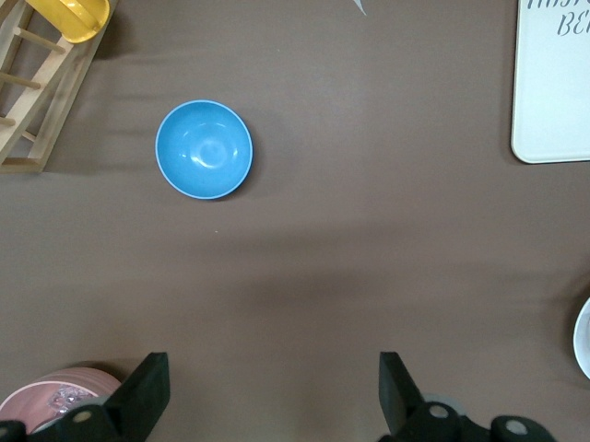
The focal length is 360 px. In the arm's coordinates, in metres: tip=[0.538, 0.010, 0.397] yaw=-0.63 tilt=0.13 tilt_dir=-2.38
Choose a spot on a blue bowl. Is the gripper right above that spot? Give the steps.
Blue bowl: at (204, 142)
Where the gripper would land: (297, 210)
Gap right in the image ≈ -0.137 m
Gap up in the image ≈ 0.106 m
Image right, in the arm's axes = (cos(yaw), sin(yaw)) = (cos(-0.63), sin(-0.63)) = (0.808, -0.589)
Image up, in the arm's axes = (-sin(yaw), cos(yaw)) = (0.589, 0.808)
Move = gap right × image right + gap up × image up = -0.137 × (0.808, -0.589) + 0.106 × (0.589, 0.808) = (-0.048, 0.166) m
New position = tip + move = (0.538, 0.010) + (-0.048, 0.166) = (0.490, 0.176) m
Distance to move = √((-0.048)² + 0.166²) = 0.173 m
Lined up (within 0.02 m)? 0.173 ≥ 0.02, so no
